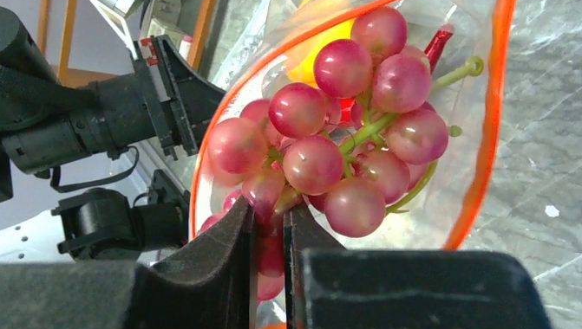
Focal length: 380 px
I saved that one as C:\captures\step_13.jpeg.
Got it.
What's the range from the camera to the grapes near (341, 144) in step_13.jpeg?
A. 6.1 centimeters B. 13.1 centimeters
B
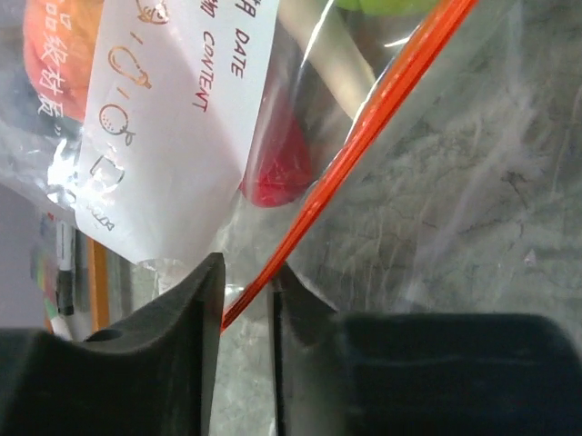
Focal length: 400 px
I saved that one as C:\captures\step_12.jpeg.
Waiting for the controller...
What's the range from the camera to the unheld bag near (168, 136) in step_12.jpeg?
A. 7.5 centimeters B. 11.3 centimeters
B
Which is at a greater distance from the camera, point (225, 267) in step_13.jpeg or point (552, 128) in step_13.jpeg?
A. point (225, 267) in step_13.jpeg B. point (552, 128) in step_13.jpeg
B
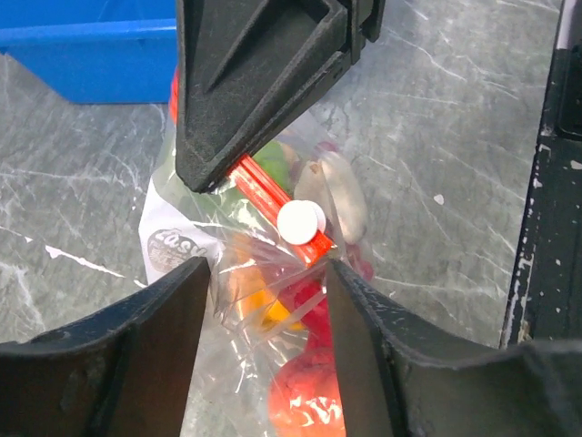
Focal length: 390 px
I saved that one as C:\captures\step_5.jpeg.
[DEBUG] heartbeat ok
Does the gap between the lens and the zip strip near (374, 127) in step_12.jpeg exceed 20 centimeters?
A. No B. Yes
A
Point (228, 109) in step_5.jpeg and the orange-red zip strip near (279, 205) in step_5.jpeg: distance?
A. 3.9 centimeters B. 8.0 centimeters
A
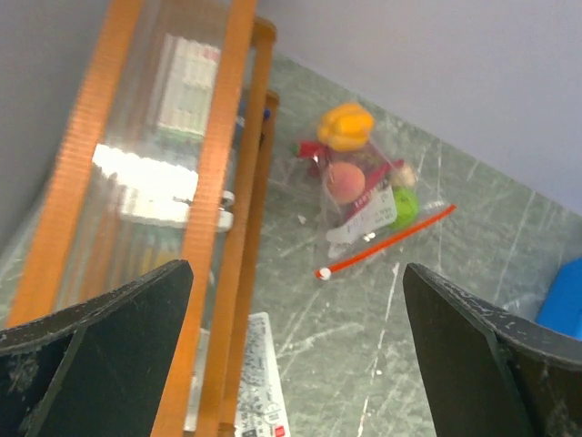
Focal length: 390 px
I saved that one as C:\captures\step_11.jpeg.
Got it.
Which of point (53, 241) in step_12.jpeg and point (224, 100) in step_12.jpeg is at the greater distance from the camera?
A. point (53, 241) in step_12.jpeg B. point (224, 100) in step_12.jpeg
A
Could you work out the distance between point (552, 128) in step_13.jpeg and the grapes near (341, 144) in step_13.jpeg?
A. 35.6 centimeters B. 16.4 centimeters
B
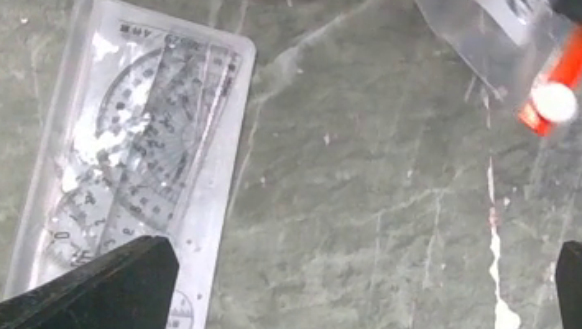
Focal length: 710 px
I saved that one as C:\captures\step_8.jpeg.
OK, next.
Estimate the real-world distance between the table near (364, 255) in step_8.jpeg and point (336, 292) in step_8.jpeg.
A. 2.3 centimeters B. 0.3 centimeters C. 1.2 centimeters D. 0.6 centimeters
A
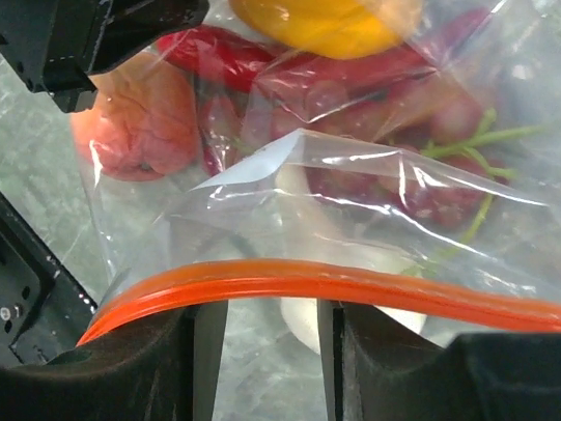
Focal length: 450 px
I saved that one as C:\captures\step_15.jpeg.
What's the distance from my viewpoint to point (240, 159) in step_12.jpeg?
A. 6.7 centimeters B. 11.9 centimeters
B
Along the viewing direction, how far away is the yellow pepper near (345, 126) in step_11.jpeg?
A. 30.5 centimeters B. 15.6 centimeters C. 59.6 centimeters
C
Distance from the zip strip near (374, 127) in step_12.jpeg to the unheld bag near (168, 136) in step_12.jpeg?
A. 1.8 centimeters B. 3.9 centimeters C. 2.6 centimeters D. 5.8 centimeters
D
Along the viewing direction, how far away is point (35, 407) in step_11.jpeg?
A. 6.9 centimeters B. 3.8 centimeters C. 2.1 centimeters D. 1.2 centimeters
A
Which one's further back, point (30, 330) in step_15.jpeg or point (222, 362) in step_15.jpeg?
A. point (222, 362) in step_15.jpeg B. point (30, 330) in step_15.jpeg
B
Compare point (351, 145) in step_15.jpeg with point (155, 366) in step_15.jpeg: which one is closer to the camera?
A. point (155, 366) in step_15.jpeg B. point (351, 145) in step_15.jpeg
A
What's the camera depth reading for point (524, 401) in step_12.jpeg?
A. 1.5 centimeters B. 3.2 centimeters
B
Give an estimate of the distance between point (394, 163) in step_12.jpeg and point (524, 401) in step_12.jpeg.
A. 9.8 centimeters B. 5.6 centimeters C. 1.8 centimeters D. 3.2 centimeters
A
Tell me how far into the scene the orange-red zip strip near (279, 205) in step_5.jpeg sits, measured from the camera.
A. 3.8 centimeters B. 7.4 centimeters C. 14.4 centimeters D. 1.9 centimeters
C
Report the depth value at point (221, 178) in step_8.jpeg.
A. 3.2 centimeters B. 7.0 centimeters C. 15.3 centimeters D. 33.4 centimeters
D
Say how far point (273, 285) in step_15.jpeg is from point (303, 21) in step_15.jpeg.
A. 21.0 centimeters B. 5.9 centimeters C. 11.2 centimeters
C
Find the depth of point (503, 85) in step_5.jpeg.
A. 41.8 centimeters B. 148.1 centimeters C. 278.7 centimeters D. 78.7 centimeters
A
